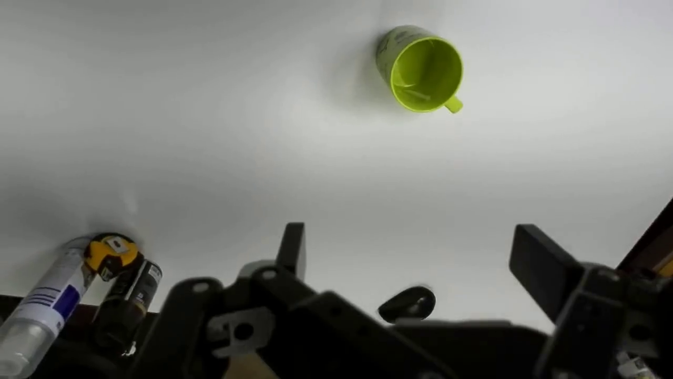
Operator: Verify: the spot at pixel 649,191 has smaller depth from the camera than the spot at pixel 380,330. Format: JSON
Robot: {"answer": false}
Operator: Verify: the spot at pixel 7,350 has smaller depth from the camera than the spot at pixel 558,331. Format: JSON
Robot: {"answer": false}
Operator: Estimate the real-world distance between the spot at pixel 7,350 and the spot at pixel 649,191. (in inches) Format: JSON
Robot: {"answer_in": 38.7}
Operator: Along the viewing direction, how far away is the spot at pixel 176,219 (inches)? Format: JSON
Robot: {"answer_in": 24.6}
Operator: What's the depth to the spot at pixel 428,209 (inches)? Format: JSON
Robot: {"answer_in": 26.0}
